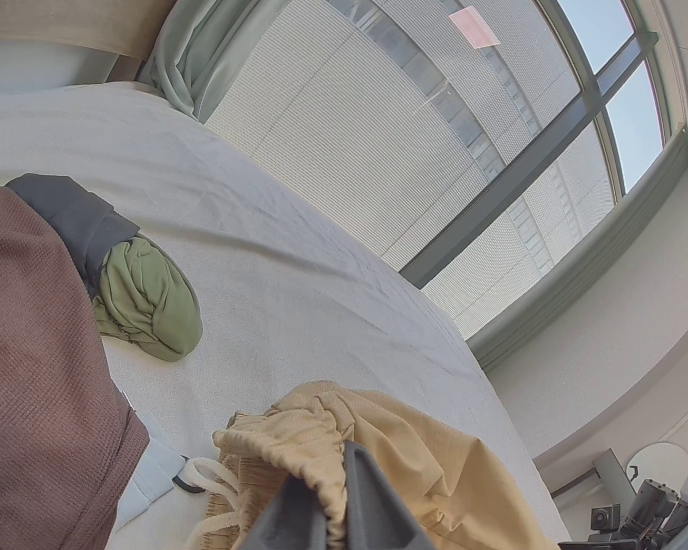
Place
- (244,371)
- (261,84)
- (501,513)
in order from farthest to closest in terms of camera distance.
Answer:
(261,84)
(244,371)
(501,513)

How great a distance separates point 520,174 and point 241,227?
57.97 inches

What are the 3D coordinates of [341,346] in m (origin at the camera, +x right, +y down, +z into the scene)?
(-0.004, 0.123, 0.458)

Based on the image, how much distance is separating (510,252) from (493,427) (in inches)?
46.27

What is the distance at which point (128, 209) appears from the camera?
301 millimetres

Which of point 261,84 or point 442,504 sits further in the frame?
point 261,84

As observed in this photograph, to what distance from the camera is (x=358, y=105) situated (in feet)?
3.593

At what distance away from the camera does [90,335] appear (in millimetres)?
149

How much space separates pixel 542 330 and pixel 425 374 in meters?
1.763

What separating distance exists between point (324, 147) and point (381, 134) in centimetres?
26.8

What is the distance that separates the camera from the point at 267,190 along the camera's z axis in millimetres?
831

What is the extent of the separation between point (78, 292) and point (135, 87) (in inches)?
36.04

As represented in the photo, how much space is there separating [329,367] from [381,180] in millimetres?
1117

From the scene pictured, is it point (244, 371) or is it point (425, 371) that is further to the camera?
point (425, 371)

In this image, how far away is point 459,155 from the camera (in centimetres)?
131.4

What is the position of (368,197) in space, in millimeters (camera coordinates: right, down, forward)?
(121, -387, 1344)

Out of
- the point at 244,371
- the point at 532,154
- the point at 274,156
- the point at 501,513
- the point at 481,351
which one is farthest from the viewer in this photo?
the point at 481,351

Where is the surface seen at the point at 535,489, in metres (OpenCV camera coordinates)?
(0.664, 0.701, 0.640)

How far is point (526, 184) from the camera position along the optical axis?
1.300 meters

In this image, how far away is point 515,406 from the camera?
166.8cm

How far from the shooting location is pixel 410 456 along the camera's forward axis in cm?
12.3

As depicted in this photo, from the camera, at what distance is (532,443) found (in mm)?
1455

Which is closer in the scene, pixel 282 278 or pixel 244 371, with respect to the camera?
pixel 244 371
